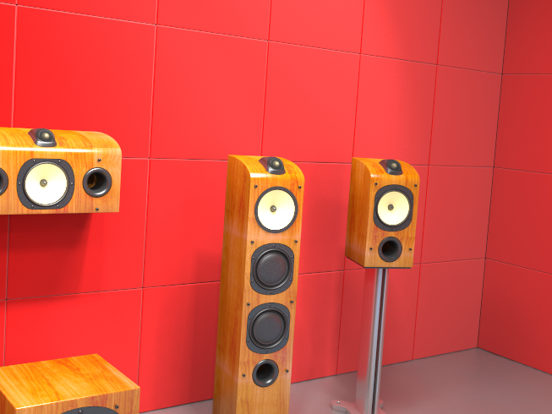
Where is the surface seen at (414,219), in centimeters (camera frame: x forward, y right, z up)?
(289, 54, -5)

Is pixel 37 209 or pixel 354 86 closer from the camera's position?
pixel 37 209

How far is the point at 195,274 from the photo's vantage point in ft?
9.98

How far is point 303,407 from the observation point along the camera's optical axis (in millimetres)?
3132

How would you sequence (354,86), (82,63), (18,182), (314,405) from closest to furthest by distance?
(18,182), (82,63), (314,405), (354,86)

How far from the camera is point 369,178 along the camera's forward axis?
2831 millimetres

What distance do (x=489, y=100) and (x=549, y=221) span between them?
0.71 metres

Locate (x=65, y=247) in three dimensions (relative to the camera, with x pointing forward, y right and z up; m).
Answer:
(2.73, -0.75, -0.14)

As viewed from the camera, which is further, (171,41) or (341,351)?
(341,351)

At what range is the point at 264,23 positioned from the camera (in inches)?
120

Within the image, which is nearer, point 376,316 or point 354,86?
point 376,316

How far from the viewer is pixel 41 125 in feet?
8.60

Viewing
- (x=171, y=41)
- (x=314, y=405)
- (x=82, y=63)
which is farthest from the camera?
(x=314, y=405)

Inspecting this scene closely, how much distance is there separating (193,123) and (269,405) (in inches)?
43.5

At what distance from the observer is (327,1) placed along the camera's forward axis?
3223mm

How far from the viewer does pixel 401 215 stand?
288 cm

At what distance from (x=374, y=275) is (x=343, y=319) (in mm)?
638

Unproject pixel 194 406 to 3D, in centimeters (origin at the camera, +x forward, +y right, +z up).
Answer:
(308, -33, -81)

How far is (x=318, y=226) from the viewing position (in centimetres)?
336

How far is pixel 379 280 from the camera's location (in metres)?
2.93

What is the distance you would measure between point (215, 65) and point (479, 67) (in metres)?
1.57

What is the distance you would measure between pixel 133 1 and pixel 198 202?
805 millimetres

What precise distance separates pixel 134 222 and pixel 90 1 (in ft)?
2.69
